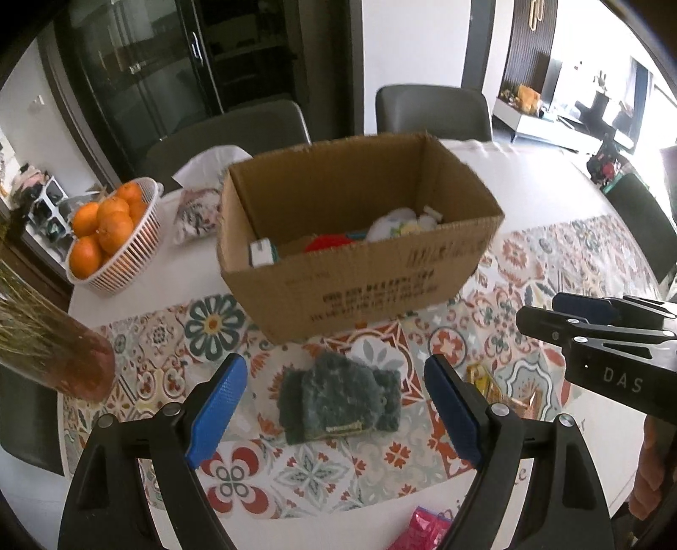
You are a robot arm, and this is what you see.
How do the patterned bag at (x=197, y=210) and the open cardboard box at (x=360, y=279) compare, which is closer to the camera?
open cardboard box
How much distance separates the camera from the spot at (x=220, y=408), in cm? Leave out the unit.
8.7
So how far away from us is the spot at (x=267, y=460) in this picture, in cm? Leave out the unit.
23.2
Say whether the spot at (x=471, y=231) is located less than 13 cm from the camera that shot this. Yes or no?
No.
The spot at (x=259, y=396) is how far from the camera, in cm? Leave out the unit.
27.0
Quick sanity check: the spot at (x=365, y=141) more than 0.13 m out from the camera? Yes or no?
Yes.
